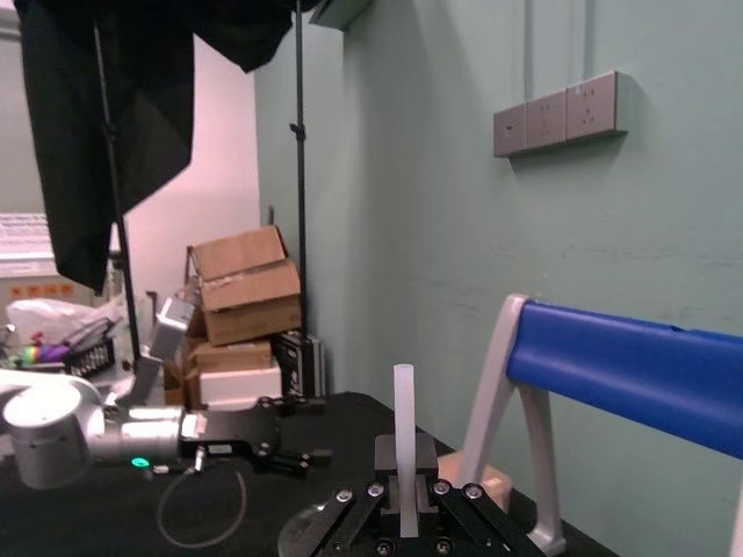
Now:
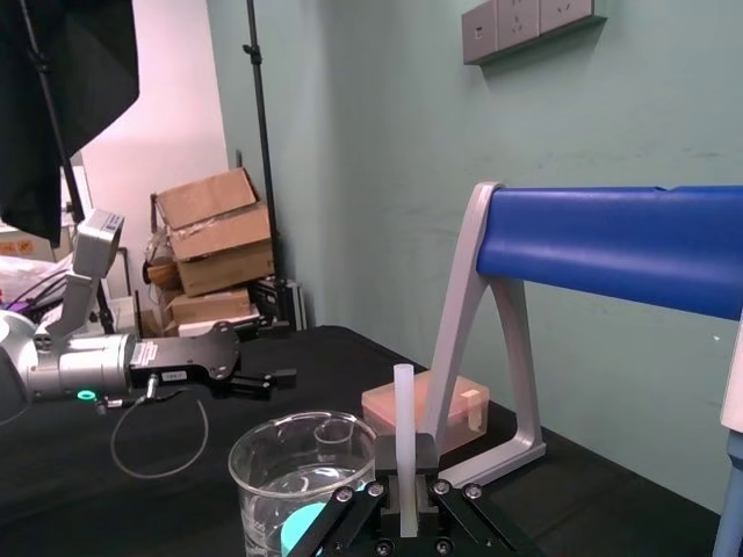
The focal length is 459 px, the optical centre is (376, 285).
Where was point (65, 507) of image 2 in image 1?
out of view
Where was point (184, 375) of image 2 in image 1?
[229, 449]
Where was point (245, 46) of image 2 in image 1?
[292, 125]
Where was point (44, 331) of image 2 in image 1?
[113, 403]
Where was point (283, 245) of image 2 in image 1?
[308, 302]
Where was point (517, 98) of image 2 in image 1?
[543, 191]
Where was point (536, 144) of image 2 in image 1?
[560, 235]
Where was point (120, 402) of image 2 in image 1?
[166, 468]
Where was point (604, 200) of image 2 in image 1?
[625, 330]
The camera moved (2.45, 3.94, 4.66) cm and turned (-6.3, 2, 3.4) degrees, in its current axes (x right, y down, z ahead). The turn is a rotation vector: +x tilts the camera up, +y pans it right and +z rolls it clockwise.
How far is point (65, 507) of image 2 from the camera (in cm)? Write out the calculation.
In image 1: out of view, so can't triangulate
Depth ≈ 42.0 cm
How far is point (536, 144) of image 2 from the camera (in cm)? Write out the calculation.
In image 1: (560, 235)
Lens distortion: small
With the camera's turn undone = (560, 235) rotated by (6.3, -2, -3.4) degrees = (540, 174)
Disparity in y = 174 - 144 = 30 px
Pixels from centre = 174 - 285 = -111 px
Depth = (focal length · move down - pixels from centre · move ahead) / disparity = (459 · 3.94 - (-111) · 4.66) / 30 = (1808.46 - (-517.26)) / 30 = 2325.72 / 30 = 77.5 cm
